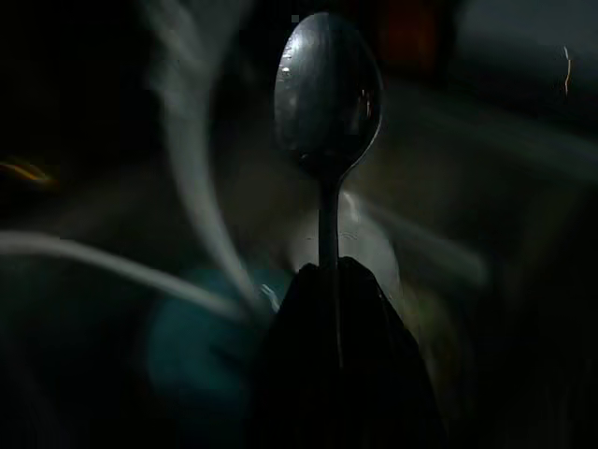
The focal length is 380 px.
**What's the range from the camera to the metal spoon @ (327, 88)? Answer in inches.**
Approximately 5.0 in.

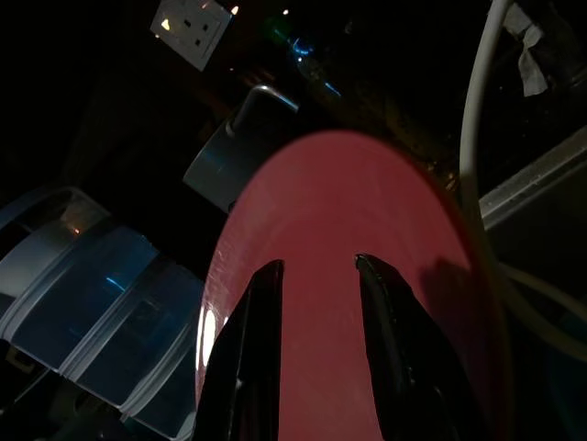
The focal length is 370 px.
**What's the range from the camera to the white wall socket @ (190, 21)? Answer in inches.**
Approximately 17.8 in.

